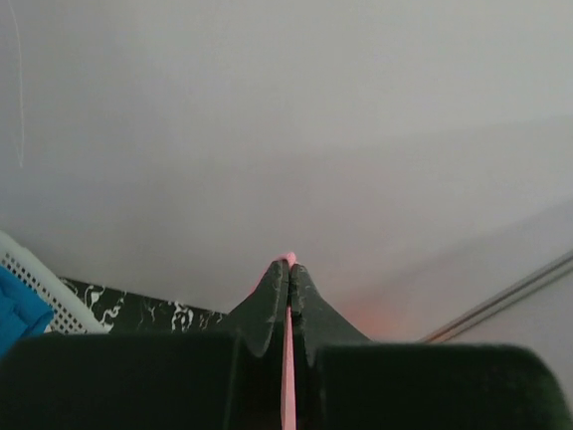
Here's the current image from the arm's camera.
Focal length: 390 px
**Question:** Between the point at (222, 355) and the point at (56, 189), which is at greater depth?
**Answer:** The point at (56, 189)

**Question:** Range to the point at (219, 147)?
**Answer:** 50.6 cm

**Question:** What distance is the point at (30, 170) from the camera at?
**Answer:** 50.2 cm

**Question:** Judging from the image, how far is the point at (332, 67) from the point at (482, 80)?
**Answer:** 19.2 cm

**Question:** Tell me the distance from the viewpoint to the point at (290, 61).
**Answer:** 43.1 cm

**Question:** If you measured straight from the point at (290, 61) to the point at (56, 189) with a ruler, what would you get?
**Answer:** 35.8 cm

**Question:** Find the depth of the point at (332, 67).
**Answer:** 44.1 cm

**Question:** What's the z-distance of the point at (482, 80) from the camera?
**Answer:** 47.3 cm

